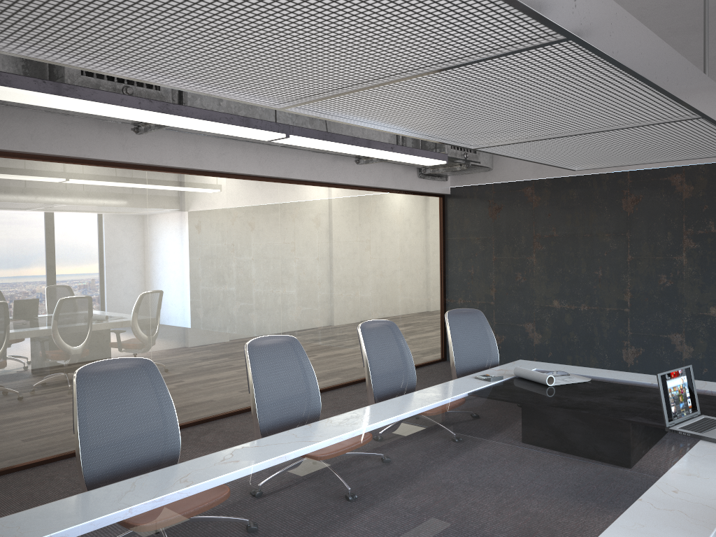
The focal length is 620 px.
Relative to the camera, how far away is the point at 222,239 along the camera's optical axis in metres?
6.17

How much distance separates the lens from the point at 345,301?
7.52 metres

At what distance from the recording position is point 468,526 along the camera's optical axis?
204cm

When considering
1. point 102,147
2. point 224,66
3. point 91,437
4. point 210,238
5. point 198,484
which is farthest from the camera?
point 210,238

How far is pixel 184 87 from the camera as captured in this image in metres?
2.39

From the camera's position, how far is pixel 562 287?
791 centimetres

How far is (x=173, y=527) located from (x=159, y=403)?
96 centimetres

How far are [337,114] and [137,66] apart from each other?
106 cm

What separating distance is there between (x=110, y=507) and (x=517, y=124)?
2.60m

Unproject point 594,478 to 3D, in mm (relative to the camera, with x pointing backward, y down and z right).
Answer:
(-2442, 828, 932)

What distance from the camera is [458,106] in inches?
112

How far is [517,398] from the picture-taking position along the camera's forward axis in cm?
374

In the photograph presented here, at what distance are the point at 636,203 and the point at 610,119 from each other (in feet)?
14.8

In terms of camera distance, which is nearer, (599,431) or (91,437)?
(91,437)

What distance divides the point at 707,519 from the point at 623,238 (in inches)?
229

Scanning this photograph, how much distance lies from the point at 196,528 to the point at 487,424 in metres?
1.68

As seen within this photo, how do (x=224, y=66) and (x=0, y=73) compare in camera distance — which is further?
(x=0, y=73)

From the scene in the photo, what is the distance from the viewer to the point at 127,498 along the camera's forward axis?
2306mm

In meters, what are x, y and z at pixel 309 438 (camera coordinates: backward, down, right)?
(-3.00, 0.83, -0.24)

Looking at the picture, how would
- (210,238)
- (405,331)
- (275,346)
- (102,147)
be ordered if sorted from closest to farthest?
(275,346), (102,147), (210,238), (405,331)

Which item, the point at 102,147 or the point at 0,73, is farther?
the point at 102,147

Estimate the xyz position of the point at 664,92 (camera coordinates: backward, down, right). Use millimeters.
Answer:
(-2571, -729, 1271)

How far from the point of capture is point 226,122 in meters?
3.93
